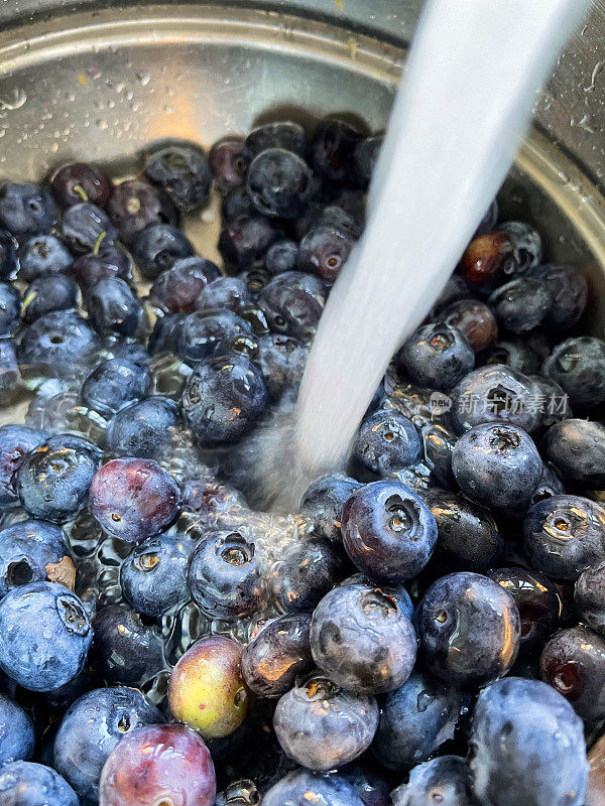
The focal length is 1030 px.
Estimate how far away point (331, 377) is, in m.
0.180
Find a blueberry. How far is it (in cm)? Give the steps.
Pixel: (468, 630)
Endpoints: (457, 573), (479, 685)
Apparent size = sqrt((479 - 457)**2 + (685 - 573)**2) = 114 px
Real size ~ 1.5 cm
Distance from the camera = focal length * real size / apparent size = 1030 * 1.5 / 114 = 13.6 cm
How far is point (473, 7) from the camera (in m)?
0.169
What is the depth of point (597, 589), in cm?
14.8
